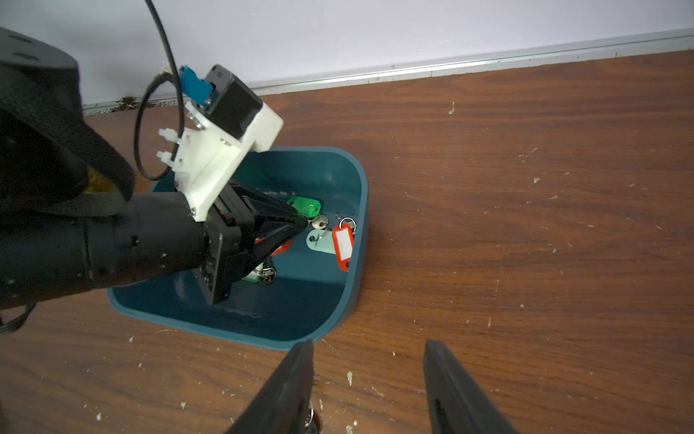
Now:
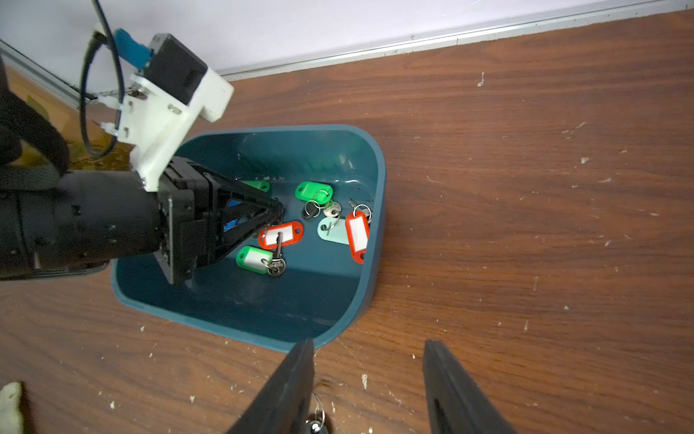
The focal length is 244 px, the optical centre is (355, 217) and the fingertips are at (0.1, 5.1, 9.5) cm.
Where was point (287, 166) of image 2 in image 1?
[277, 181]
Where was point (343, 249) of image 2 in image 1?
[330, 258]
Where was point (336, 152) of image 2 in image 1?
[324, 170]
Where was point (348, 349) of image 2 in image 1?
[335, 349]
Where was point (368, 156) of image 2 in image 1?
[352, 175]
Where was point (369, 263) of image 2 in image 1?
[353, 271]
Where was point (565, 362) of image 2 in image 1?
[521, 352]
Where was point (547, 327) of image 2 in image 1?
[506, 323]
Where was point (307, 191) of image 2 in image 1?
[296, 205]
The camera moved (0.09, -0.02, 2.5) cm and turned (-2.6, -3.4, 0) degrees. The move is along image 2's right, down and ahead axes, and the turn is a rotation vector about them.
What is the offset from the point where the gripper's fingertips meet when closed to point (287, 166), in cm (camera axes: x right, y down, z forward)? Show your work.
Same point in image 1: (277, 181)
Lens distortion: small
With the camera's turn undone = (277, 181) rotated by (2.6, 3.4, 0) degrees = (292, 170)
Parallax in x = 292 - 287 = 5 px, too small to triangulate
Depth: about 26.9 cm
Right of the camera: about -7.5 cm
Down from the camera: about -5.3 cm
From the fingertips = (right, down, depth) - fingertips = (-7.5, -5.3, 26.9) - (0.1, 5.1, 9.5) = (-7.6, -10.4, 17.4) cm
Between the fingers? no
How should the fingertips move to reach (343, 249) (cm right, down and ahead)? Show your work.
Same point in image 1: (330, 258)
Lens distortion: small
With the camera's turn undone = (330, 258) rotated by (2.6, 3.4, 0) degrees = (345, 247)
Parallax in x = 345 - 343 = 2 px, too small to triangulate
Depth: about 24.0 cm
Right of the camera = (x - centre x) * depth / focal length = (343 - 355) * 24.0 / 244 = -1.2 cm
Down from the camera = (y - centre y) * depth / focal length = (249 - 217) * 24.0 / 244 = 3.1 cm
From the fingertips = (right, down, depth) - fingertips = (-1.2, 3.1, 24.0) - (0.1, 5.1, 9.5) = (-1.3, -2.0, 14.5) cm
Between the fingers? no
